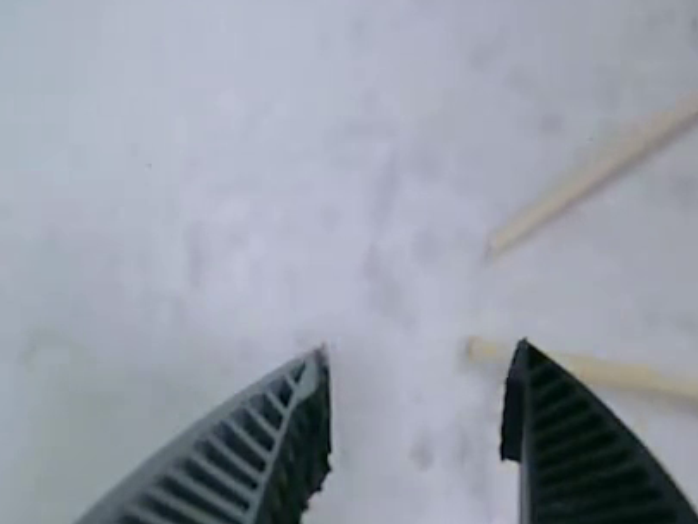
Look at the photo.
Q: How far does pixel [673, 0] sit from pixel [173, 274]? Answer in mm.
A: The real-world distance between pixel [173, 274] and pixel [673, 0] is approximately 137 millimeters.
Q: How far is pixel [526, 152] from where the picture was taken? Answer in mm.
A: Pixel [526, 152] has a depth from the camera of 181 millimeters.
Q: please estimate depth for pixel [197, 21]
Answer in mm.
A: Along the camera's viewing axis, pixel [197, 21] is 208 millimeters out.
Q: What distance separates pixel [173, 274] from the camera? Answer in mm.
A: The camera's distance to pixel [173, 274] comes out to 191 millimeters.
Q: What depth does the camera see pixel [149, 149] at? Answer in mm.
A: Seen from the camera, pixel [149, 149] lies at a depth of 201 millimeters.
